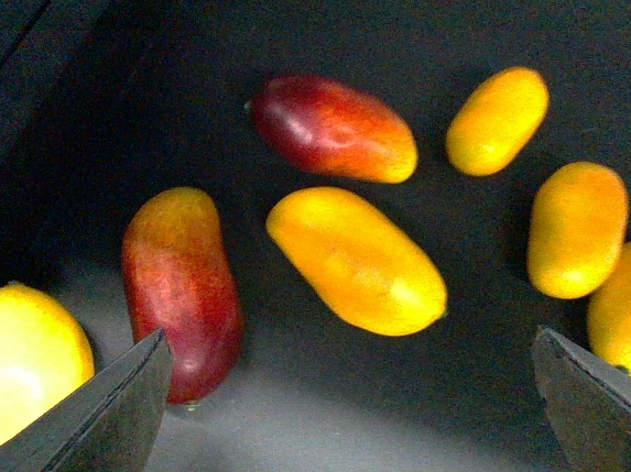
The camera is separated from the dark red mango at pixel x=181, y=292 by 221 millimetres.
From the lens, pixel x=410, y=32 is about 393 millimetres away.
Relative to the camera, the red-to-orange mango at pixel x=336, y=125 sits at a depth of 275 millimetres.
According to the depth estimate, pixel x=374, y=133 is 281 millimetres from the camera.
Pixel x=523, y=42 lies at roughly 424 millimetres from the camera.
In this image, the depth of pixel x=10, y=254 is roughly 241 millimetres.
